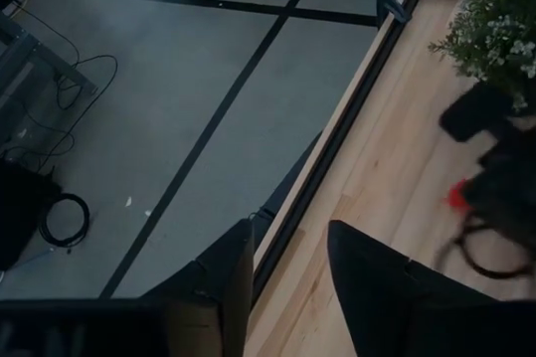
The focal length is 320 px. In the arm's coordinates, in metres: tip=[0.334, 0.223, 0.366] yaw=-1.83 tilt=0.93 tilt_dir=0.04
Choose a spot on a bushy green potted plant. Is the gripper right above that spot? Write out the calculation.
Bushy green potted plant: at (509, 43)
Spot straight below the gripper: (377, 331)
Offset right in the picture ≈ 0.184 m
Offset up in the picture ≈ 0.242 m
Picture right, in the arm's axes = (cos(yaw), sin(yaw)) = (cos(-1.83), sin(-1.83)) = (-0.256, -0.967)
Picture up, in the arm's axes = (-sin(yaw), cos(yaw)) = (0.967, -0.256)
Move = offset right · picture right + offset up · picture up = 0.184 · (-0.256, -0.967) + 0.242 · (0.967, -0.256) = (0.187, -0.240) m
New position = tip + move = (0.334, 0.223) + (0.187, -0.240) = (0.521, -0.017) m
Distance to move = √(0.187² + (-0.240)²) = 0.304 m
Lined up (within 0.02 m)? 0.304 ≥ 0.02, so no
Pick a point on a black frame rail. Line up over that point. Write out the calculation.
Black frame rail: at (279, 243)
Spot straight below the gripper: (377, 331)
Offset right in the picture ≈ -0.119 m
Offset up in the picture ≈ 0.126 m
Picture right, in the arm's axes = (cos(yaw), sin(yaw)) = (cos(-1.83), sin(-1.83)) = (-0.256, -0.967)
Picture up, in the arm's axes = (-sin(yaw), cos(yaw)) = (0.967, -0.256)
Move = offset right · picture right + offset up · picture up = -0.119 · (-0.256, -0.967) + 0.126 · (0.967, -0.256) = (0.152, 0.083) m
New position = tip + move = (0.334, 0.223) + (0.152, 0.083) = (0.486, 0.306) m
Distance to move = √(0.152² + 0.083²) = 0.173 m
Lined up to begin with (within 0.02 m)? 0.173 ≥ 0.02, so no
